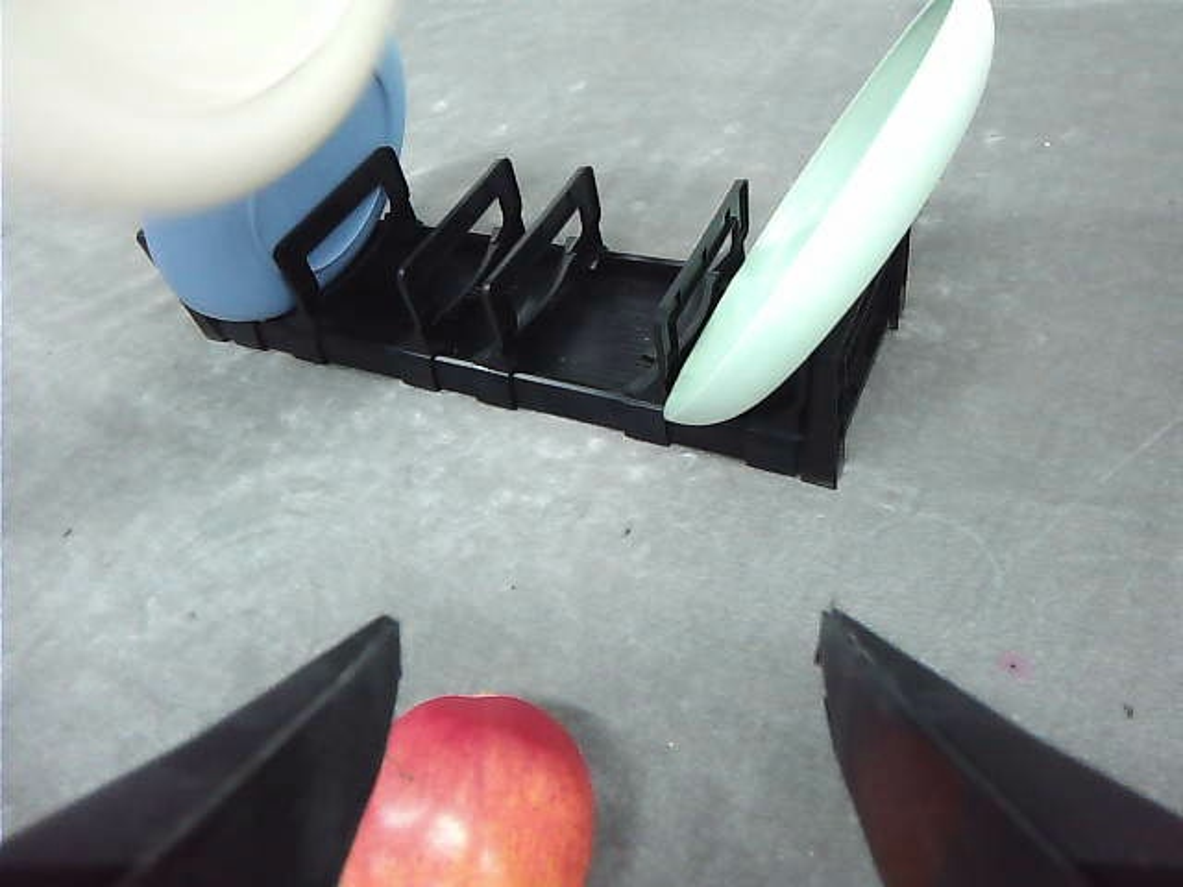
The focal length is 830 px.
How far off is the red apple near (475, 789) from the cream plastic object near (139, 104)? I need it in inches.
~9.5 inches
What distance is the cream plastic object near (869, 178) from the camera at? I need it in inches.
~9.7 inches
